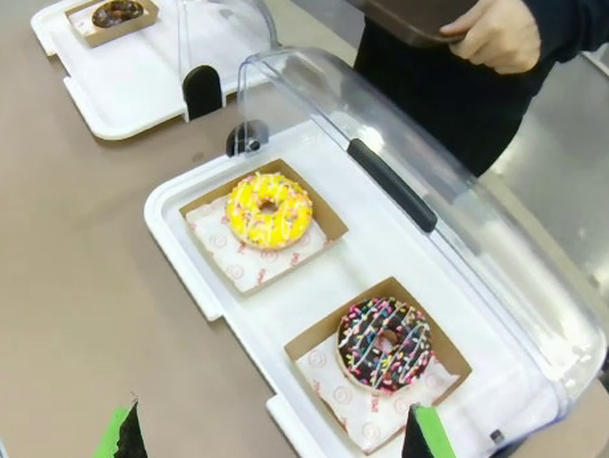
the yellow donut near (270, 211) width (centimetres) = 9.4
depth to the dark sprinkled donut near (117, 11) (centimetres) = 73.2
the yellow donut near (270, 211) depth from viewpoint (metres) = 0.525
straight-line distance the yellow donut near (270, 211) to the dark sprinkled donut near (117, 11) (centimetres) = 52.5
